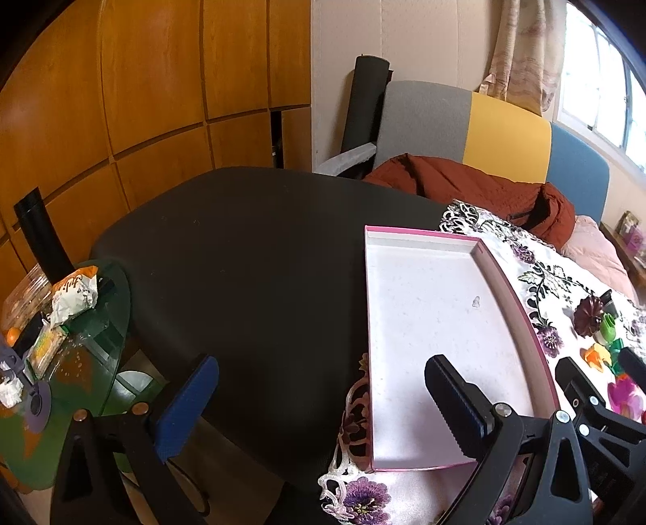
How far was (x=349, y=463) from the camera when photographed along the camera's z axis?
0.485ft

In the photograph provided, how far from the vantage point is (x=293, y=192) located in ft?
1.652

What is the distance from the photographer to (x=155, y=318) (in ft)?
0.837

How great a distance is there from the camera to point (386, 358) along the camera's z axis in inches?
8.46

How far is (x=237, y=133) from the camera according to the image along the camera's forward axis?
848 mm

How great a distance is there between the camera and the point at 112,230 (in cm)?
44.5

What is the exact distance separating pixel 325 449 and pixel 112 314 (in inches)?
12.99

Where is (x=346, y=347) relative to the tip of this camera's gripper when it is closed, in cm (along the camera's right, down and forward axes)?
(2.4, 2.7, 9.7)

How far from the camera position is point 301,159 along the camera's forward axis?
4.252 feet

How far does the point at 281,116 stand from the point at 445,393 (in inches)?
50.29

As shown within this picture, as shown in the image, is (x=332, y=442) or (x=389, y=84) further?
(x=389, y=84)

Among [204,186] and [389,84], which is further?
[389,84]

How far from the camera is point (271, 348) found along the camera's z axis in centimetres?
22.8

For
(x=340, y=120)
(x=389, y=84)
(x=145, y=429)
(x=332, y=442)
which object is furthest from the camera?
(x=340, y=120)

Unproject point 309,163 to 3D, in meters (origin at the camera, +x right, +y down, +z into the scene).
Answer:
(-0.071, -0.720, 1.383)

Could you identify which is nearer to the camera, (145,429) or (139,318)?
(145,429)

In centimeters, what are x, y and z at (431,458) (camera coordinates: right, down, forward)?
(8.5, 13.6, 14.1)

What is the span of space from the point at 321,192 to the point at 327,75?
3.625 ft

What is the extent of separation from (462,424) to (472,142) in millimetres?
1040

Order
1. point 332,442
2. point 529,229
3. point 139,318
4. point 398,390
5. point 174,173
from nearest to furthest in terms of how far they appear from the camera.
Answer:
point 332,442 → point 398,390 → point 139,318 → point 529,229 → point 174,173

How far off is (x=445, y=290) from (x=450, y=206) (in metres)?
0.278

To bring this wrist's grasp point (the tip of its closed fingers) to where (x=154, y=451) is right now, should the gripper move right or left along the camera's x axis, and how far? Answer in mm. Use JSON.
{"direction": "left", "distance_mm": 44}

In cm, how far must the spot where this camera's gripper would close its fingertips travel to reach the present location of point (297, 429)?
9.2

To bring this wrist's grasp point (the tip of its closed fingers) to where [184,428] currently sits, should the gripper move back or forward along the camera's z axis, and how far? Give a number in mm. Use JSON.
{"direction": "back", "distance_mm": 63}

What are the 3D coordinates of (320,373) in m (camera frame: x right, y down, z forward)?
(0.000, 0.080, 0.208)

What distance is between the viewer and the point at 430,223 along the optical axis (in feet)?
1.323

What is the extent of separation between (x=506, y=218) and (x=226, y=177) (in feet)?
2.642
